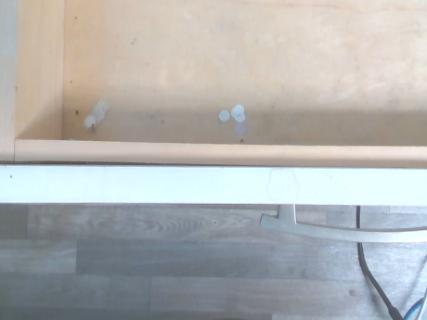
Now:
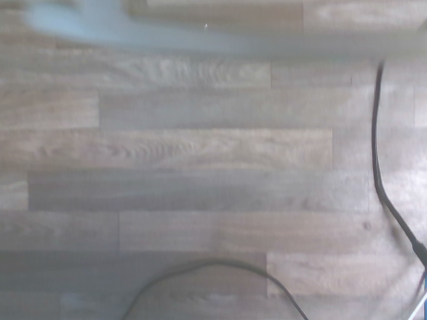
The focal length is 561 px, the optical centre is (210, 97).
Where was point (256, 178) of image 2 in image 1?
[264, 251]
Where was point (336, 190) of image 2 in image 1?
[328, 262]
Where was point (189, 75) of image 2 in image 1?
hidden
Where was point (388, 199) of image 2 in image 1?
[370, 272]
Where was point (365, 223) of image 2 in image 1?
[351, 290]
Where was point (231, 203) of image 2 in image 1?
[243, 271]
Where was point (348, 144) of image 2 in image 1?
[338, 225]
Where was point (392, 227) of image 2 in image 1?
[372, 294]
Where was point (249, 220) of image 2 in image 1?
[257, 286]
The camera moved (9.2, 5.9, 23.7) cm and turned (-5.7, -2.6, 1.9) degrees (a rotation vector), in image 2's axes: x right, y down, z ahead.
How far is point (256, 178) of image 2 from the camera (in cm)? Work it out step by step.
Match in image 1: (264, 251)
Lens distortion: small
Corrected for the turn = (264, 251) rotated by (5.7, 2.6, -1.9) degrees = (292, 191)
Parallax in x = 292 - 256 = 36 px
Pixels from centre = 292 - 210 = 82 px
Depth = (focal length * move right - pixels from centre * move ahead) / parallax = (561 * 9.2 - 82 * 23.7) / 36 = (5161.2 - 1943.4) / 36 = 3217.8 / 36 = 89.4 cm
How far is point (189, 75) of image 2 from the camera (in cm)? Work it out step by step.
Match in image 1: hidden, so can't triangulate
Estimated depth ~ 90.5 cm
